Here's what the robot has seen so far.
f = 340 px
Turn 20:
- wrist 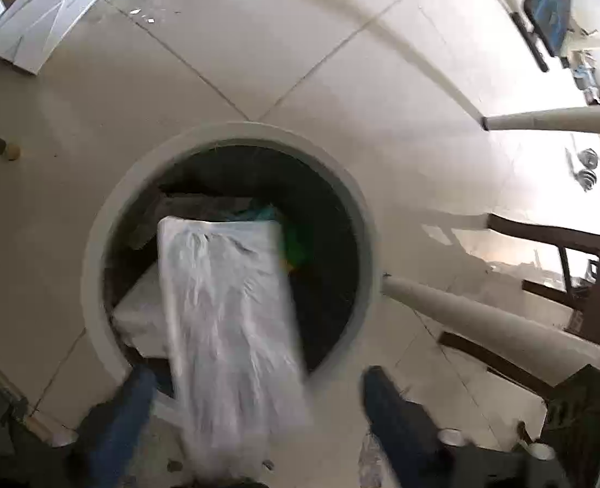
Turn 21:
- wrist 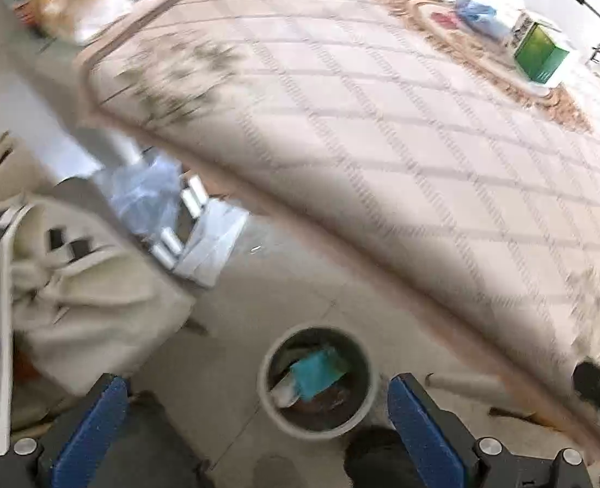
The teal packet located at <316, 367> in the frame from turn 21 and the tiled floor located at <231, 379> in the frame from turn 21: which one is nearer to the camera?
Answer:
the teal packet
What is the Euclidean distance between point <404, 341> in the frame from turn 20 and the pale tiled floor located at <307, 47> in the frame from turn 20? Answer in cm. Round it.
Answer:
63 cm
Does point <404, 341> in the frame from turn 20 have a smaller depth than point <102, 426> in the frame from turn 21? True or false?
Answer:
false
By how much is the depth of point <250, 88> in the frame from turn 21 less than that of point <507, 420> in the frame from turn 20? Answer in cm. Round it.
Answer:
92 cm
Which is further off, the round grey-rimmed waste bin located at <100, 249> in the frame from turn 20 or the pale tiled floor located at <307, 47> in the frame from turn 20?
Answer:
the pale tiled floor
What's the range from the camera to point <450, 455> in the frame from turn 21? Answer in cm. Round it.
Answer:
7 cm
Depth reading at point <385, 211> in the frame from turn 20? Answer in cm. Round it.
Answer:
64 cm
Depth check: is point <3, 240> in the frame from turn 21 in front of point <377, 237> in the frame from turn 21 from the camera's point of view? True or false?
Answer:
false
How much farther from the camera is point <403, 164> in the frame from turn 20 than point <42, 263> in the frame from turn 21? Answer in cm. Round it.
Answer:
24 cm
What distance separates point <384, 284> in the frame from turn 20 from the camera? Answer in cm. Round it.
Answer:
63 cm
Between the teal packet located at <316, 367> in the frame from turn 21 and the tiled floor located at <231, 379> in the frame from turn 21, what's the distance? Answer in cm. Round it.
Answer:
31 cm
